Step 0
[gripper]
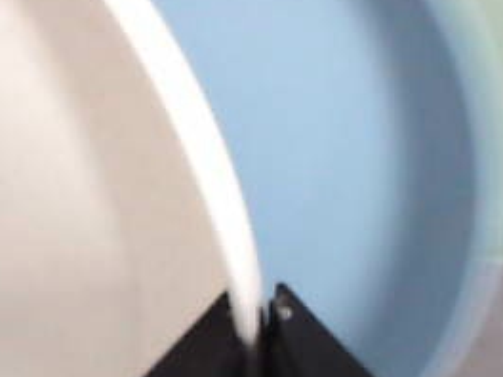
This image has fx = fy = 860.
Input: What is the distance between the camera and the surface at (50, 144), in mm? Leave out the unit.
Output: 154
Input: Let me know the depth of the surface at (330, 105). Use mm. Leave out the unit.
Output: 277
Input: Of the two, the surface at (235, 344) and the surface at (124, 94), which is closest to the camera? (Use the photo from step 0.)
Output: surface at (235, 344)
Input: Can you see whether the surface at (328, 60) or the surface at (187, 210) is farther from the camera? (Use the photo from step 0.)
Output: surface at (328, 60)
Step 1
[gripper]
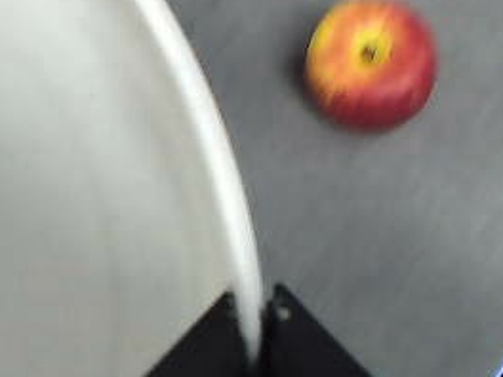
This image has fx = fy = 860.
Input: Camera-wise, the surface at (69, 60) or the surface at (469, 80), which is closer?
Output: surface at (69, 60)
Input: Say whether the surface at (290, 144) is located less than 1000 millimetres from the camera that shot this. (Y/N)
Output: Y
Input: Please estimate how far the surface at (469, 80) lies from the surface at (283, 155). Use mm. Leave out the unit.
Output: 121
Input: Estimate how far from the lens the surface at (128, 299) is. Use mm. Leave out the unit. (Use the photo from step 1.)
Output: 159
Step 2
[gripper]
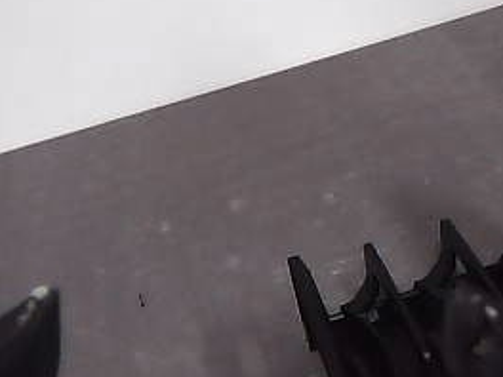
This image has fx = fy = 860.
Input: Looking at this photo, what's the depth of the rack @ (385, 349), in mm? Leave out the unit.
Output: 559
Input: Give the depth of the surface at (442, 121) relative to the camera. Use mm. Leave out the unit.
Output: 780
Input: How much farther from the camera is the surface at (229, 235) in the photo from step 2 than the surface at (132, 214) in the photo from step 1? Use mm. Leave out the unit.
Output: 568
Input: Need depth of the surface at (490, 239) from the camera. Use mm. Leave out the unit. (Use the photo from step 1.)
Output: 481
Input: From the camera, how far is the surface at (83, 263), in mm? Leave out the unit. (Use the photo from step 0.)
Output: 160
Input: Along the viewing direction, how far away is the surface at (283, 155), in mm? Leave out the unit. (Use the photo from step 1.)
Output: 504
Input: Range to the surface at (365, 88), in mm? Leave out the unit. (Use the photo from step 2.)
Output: 850
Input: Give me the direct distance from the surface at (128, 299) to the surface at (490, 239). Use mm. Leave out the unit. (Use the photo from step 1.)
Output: 357
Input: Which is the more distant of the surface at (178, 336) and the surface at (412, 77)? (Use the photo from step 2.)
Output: surface at (412, 77)
